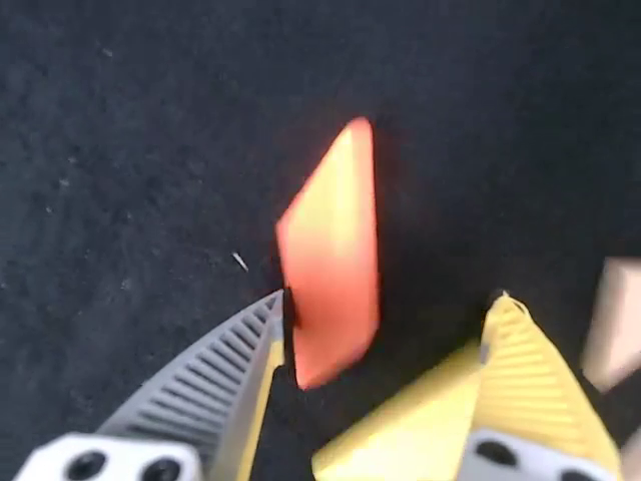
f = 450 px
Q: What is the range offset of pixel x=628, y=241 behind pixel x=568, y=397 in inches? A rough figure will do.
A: 1 inch.
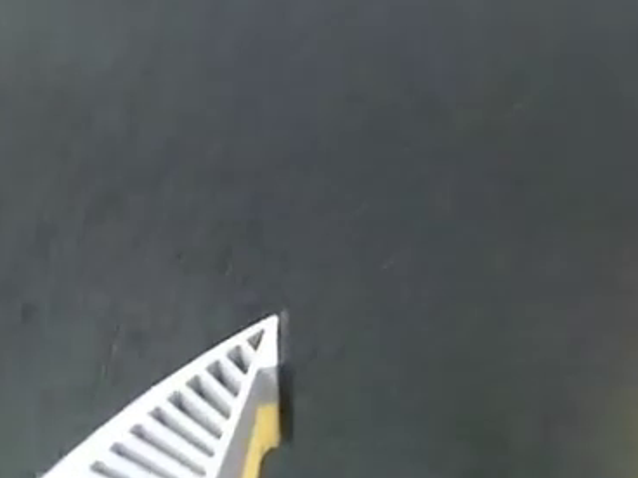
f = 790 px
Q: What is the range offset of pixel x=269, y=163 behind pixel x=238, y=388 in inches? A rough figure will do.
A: 6 inches.
